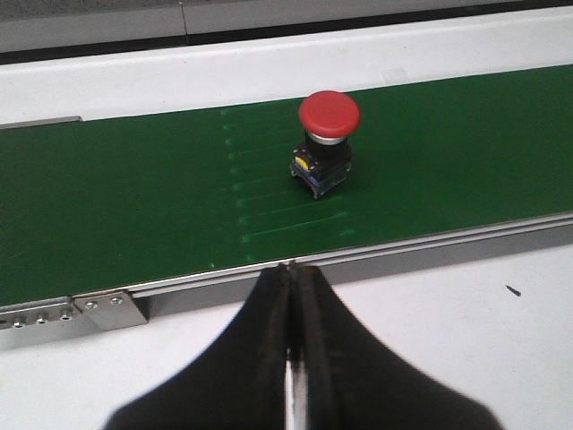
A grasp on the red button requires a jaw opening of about 4 cm.
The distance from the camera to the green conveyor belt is 32 cm.
